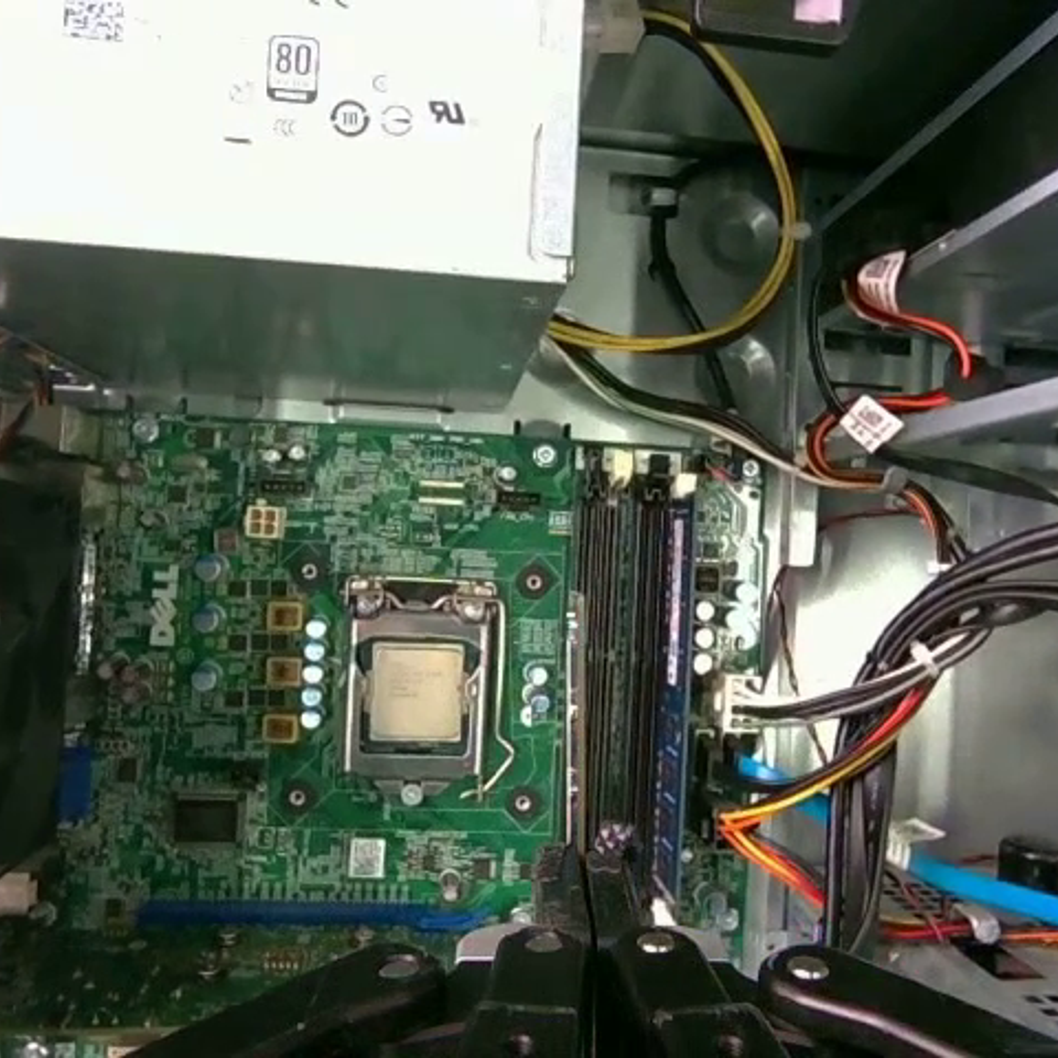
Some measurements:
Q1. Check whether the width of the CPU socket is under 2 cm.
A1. no

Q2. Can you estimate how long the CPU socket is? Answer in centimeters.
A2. Best guess, 7.1 cm.

